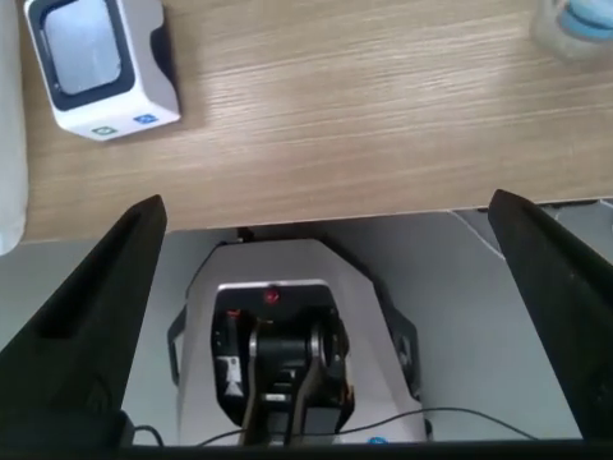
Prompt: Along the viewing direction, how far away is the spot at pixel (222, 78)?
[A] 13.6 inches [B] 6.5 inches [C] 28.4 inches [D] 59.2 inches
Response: [A] 13.6 inches

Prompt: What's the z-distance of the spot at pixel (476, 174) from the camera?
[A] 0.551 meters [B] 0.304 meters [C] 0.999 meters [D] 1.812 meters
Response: [B] 0.304 meters

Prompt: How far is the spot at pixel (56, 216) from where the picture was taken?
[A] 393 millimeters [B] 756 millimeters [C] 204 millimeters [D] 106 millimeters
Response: [A] 393 millimeters

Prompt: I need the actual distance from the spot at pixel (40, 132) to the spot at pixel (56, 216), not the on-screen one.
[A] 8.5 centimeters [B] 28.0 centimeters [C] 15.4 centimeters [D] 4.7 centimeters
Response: [A] 8.5 centimeters

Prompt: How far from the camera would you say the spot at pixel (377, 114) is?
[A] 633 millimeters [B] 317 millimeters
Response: [B] 317 millimeters

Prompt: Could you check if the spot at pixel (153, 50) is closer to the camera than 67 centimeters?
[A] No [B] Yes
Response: [B] Yes

